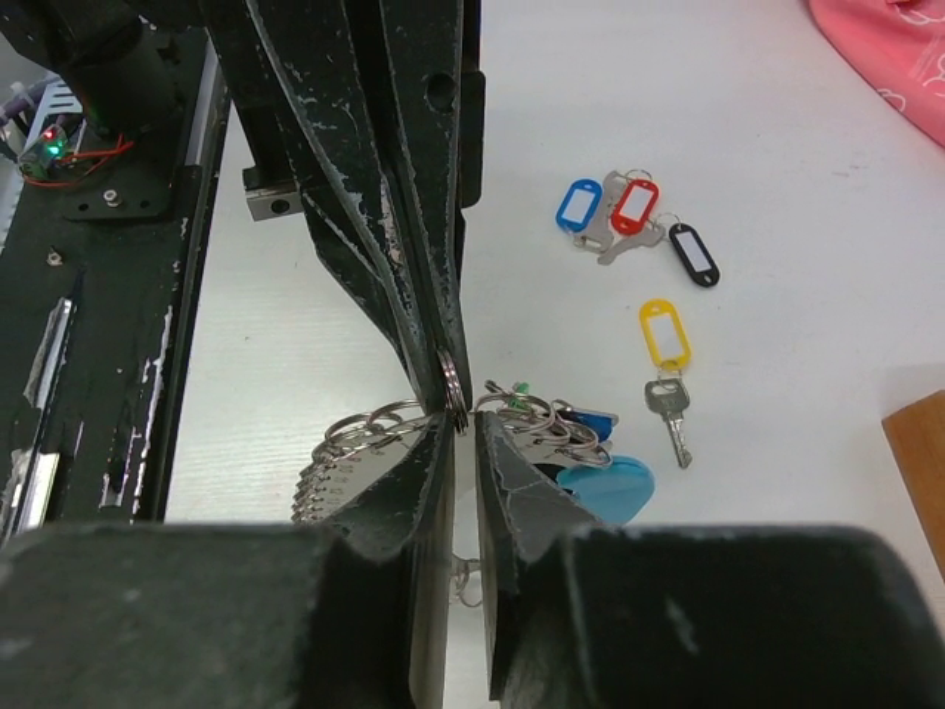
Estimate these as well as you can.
<question>If the picture stays fixed, which way must the frame move to put the yellow oblong plastic tag near (668,343) in the centre, left or right?
1) right
2) left</question>
<answer>1)</answer>
<question>In the camera image, which side of the black tag near (694,254), right or left, is the one farther from the gripper?
1) right
2) left</question>
<answer>1)</answer>
<question>In a list sorted by decreasing x-coordinate, would an object exactly at the image centre come before or after the red tag near (641,195)?
1) before
2) after</question>
<answer>2)</answer>
<question>Zoomed in at the top of this image and scrolling down, which of the blue tag near (582,200) or the yellow oblong plastic tag near (668,343) comes into view first?
1) the yellow oblong plastic tag
2) the blue tag</question>
<answer>2)</answer>
